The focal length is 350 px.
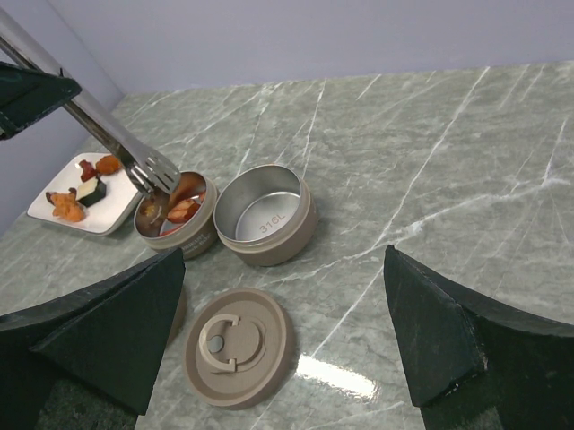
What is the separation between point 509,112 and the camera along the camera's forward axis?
0.415 m

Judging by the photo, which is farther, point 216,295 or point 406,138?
point 406,138

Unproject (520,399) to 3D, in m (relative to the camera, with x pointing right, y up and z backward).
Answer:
(0.040, -0.033, -0.061)

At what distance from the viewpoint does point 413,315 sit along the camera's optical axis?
111 mm

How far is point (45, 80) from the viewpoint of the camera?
32.4cm

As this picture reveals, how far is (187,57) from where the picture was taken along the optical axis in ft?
2.262

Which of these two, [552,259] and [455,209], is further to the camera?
[455,209]

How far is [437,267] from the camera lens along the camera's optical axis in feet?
1.108

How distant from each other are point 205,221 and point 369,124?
25.6 cm

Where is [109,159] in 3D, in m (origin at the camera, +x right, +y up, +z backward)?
(-0.325, 0.096, -0.620)

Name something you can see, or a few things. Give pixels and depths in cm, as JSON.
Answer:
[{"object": "plate", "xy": [108, 213], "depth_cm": 56.4}, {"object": "tin", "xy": [186, 240], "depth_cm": 42.0}]

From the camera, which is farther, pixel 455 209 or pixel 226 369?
pixel 455 209

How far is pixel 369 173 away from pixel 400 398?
0.251m

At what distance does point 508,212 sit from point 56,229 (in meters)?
0.684

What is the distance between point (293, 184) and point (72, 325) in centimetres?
35.9

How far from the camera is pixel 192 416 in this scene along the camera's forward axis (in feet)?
1.101

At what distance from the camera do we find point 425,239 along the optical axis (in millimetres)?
358

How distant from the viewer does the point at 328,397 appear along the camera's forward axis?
0.304 meters
